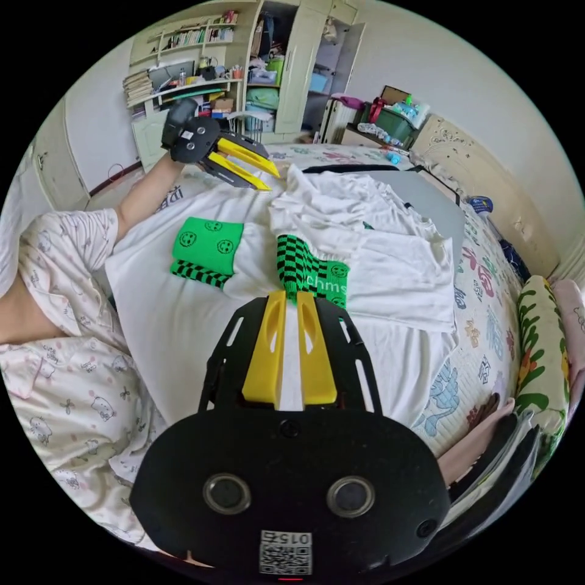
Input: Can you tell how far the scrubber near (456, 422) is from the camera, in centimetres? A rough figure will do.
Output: There isn't a scrubber in this view.
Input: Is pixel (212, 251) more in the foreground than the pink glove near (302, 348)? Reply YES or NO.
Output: I can't see the pink glove here.
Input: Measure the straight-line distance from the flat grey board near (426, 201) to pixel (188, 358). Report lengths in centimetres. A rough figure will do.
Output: 105 cm
